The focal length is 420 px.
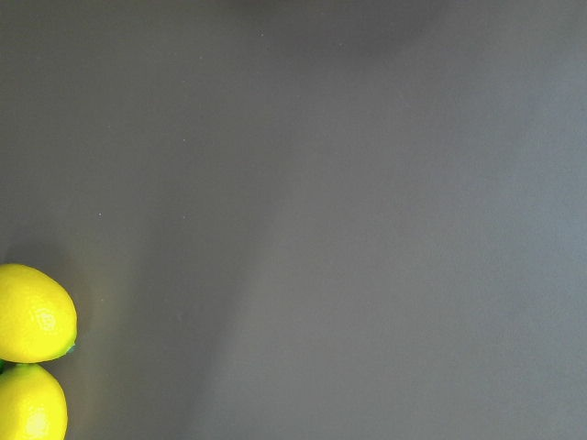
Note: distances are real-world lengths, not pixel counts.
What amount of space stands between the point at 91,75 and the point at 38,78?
46 millimetres

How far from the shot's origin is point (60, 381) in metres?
0.367

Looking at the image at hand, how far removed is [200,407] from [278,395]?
0.223 ft

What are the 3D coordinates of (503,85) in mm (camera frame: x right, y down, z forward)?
(169, -108, 343)

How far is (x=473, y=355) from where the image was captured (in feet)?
1.159

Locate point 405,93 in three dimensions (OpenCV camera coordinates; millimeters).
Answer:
(91, -102, 346)

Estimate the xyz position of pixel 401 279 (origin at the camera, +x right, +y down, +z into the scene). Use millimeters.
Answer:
(89, 50, 353)

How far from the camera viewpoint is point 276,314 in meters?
0.358

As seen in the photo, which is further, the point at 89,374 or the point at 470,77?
the point at 89,374

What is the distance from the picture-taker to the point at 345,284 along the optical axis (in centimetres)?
35.5

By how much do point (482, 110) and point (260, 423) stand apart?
1.052 feet

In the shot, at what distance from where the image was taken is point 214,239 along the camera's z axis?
35.7 centimetres

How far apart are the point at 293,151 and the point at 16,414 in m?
0.293

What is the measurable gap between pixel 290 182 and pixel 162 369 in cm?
19.4

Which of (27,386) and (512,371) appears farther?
(512,371)

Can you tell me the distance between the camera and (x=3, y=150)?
36.0 centimetres

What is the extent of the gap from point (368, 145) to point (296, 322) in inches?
6.27

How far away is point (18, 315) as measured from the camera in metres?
0.312

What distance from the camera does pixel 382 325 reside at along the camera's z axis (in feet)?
1.165

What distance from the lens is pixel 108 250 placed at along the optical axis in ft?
1.184
